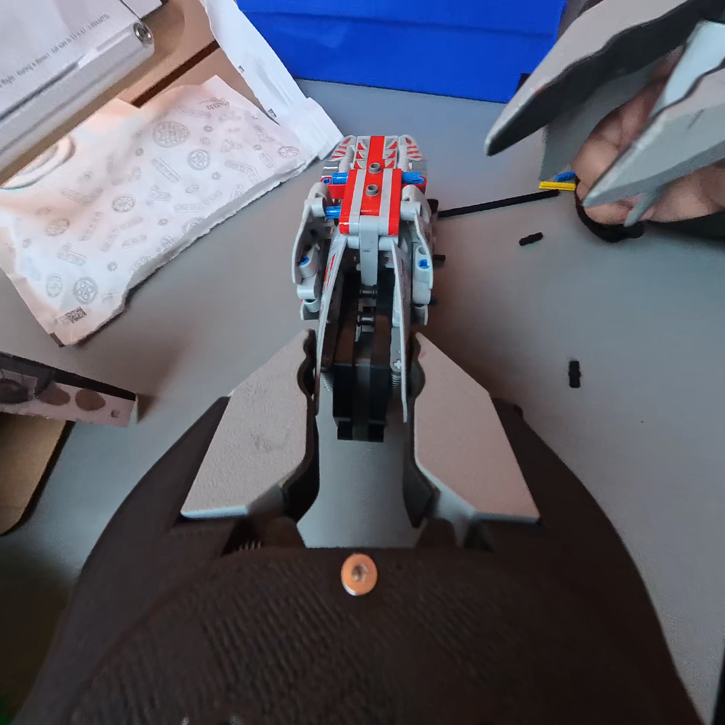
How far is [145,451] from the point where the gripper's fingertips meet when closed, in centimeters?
15.5

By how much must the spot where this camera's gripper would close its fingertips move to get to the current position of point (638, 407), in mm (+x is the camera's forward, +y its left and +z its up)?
(22, -159, -41)

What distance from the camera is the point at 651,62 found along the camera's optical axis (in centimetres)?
12.1

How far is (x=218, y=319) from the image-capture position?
8.68 inches

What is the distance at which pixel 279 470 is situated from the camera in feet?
0.23

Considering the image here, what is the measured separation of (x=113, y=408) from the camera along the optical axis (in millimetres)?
181

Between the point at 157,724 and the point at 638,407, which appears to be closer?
the point at 157,724

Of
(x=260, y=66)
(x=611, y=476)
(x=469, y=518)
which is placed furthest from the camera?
(x=260, y=66)

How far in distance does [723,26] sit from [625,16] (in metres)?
0.04

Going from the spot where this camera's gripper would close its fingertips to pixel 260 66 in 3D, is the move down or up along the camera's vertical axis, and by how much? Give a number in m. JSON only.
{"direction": "up", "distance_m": 0.282}

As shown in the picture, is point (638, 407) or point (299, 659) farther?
point (638, 407)

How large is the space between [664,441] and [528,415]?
71 mm

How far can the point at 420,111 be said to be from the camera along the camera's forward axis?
293 millimetres

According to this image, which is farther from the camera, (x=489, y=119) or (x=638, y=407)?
(x=489, y=119)

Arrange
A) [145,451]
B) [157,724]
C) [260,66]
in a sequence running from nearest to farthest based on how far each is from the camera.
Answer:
[157,724], [145,451], [260,66]

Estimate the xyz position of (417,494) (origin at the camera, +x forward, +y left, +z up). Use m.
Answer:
(0.072, -0.013, -0.031)

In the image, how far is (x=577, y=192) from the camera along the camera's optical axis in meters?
0.20

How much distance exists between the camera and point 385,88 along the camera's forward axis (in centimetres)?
31.1

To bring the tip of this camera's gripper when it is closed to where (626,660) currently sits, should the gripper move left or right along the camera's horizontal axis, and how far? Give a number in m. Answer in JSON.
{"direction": "right", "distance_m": 0.038}

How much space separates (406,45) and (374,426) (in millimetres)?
339

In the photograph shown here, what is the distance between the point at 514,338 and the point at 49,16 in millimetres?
383

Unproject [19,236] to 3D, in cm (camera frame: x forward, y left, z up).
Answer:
(23.9, 27.0, 9.9)

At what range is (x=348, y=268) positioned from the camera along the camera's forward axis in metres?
0.14

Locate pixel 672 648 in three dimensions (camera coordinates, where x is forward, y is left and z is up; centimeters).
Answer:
(13.4, -13.7, -12.6)

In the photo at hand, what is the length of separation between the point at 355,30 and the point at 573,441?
1.241 ft

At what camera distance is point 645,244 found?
216 mm

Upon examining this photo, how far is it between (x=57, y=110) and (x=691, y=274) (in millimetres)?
447
